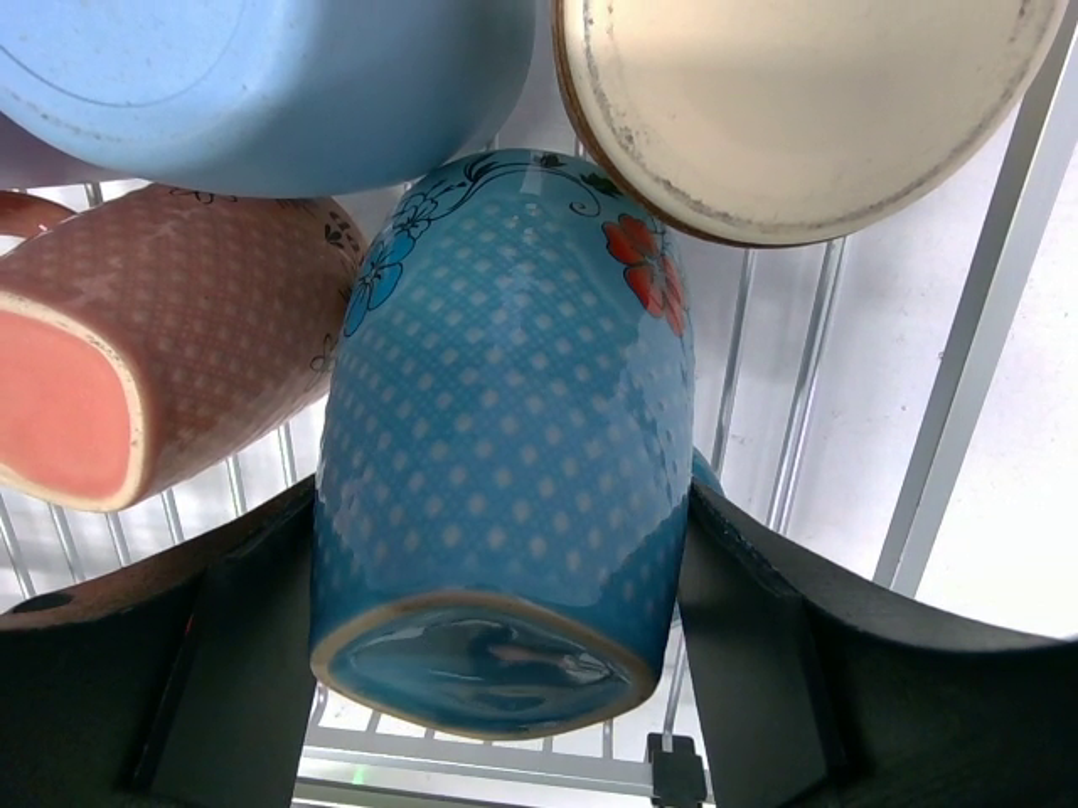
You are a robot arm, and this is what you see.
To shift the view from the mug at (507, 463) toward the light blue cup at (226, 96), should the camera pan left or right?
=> left
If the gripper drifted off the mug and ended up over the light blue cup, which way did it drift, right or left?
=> left
